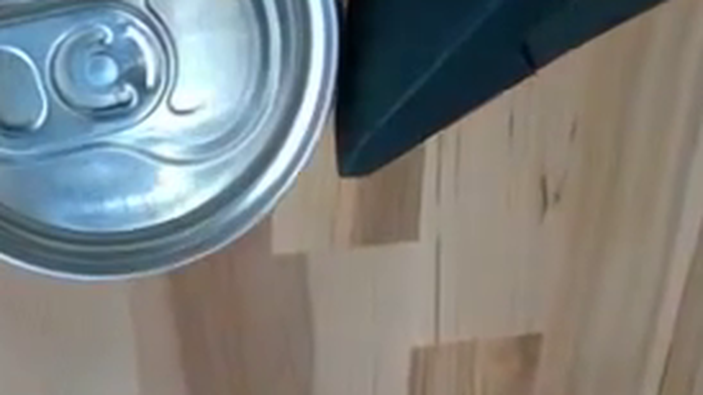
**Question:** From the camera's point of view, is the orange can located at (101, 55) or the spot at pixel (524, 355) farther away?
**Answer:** the spot at pixel (524, 355)

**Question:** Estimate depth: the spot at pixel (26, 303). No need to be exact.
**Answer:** 23 cm

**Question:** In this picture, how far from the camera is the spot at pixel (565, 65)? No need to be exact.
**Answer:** 25 cm

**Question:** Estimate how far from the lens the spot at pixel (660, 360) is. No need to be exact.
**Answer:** 30 cm

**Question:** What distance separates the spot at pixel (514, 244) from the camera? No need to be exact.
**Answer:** 27 cm

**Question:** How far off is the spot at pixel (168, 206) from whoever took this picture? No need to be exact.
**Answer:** 10 cm

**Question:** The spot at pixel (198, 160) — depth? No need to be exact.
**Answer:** 10 cm

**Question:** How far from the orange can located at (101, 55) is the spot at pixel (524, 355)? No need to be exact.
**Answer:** 22 cm

